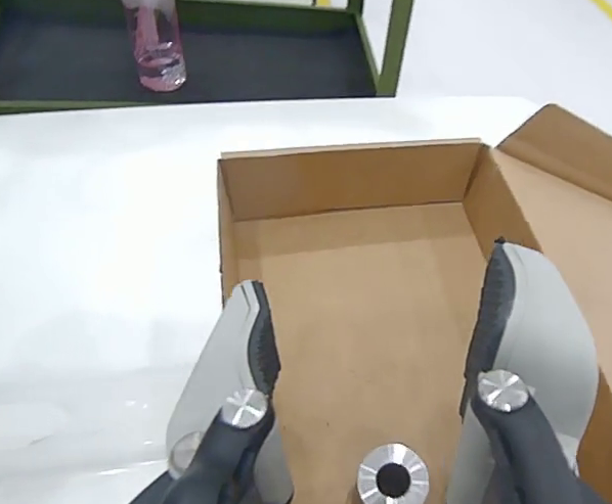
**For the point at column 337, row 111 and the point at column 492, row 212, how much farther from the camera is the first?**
5.5 inches

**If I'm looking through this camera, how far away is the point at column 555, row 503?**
2.5 inches

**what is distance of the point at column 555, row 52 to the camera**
73.4 inches

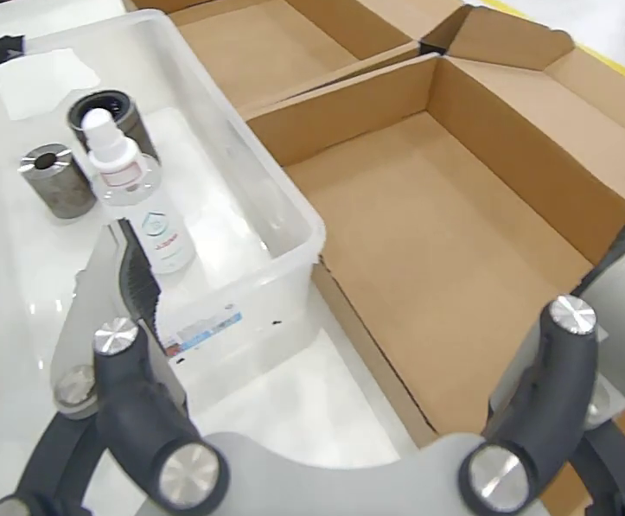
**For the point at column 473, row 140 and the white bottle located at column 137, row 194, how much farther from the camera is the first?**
4.9 inches

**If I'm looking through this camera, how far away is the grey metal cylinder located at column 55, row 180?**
13.1 inches

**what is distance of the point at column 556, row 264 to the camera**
12.8 inches

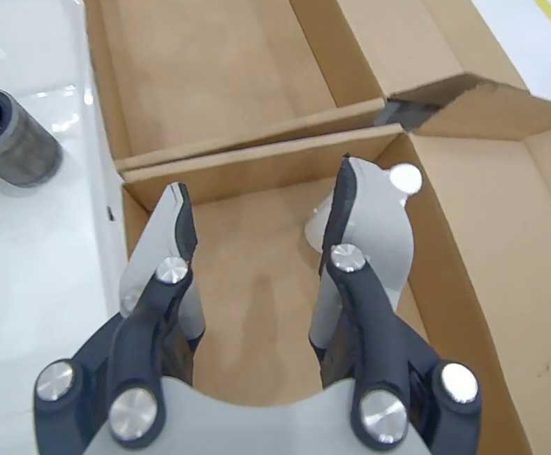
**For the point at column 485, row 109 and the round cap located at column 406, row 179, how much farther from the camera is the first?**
3.9 inches

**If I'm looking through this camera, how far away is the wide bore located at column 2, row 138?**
8.3 inches

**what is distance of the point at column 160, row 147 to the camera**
11.5 inches

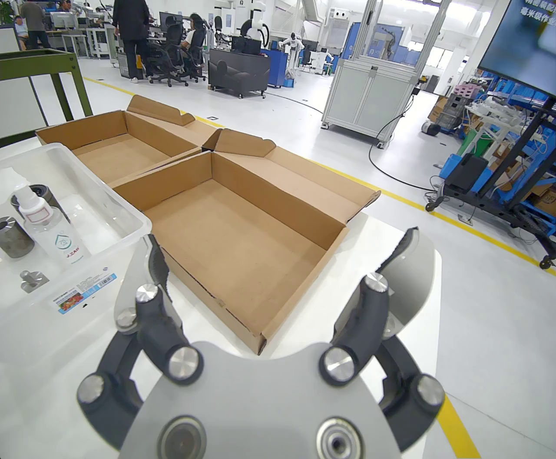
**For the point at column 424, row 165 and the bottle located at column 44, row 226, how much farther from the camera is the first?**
88.7 inches

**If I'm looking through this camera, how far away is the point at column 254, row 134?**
94.2 inches

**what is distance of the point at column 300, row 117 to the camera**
129.6 inches

